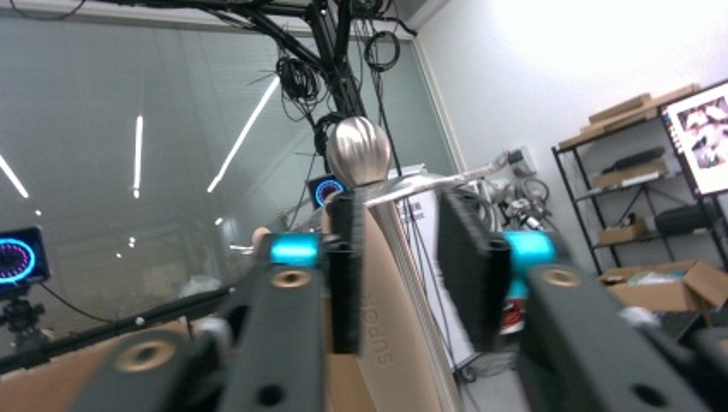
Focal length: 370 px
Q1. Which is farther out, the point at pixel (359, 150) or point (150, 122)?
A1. Point (150, 122).

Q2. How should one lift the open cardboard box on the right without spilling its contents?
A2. Support it from beneath, keeping it level

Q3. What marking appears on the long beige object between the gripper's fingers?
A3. The lettering "SUPOR"

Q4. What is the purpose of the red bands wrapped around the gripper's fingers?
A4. The bands on the gripper's fingers are bright blue rather than red, and their purpose cannot be determined from the photo.

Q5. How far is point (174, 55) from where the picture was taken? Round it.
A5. Around 279 centimeters.

